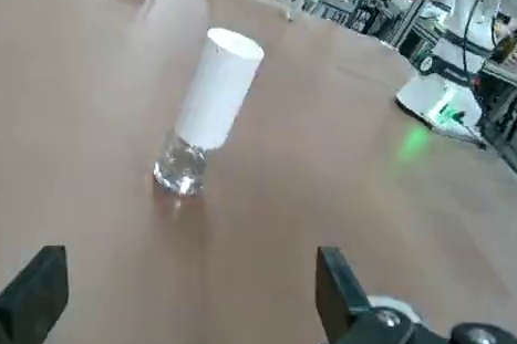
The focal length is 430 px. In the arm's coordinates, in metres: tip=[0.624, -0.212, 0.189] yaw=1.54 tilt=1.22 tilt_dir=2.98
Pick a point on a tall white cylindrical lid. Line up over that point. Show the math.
Tall white cylindrical lid: pixel (231, 58)
Spot straight below the gripper: below the image
Offset right in the image ≈ 0.024 m
Offset up in the image ≈ 0.262 m
Image right, in the arm's axes = (cos(yaw), sin(yaw)) = (cos(1.54), sin(1.54)) = (0.031, 1.000)
Image up, in the arm's axes = (-sin(yaw), cos(yaw)) = (-1.000, 0.031)
Move = offset right × image right + offset up × image up = 0.024 × (0.031, 1.000) + 0.262 × (-1.000, 0.031) = (-0.261, 0.032) m
Goal = tip + move = (0.624, -0.212) + (-0.261, 0.032) = (0.363, -0.180) m
Distance to move = √((-0.261)² + 0.032²) = 0.263 m
Lined up before moving (within 0.02 m)? 0.263 ≥ 0.02, so no
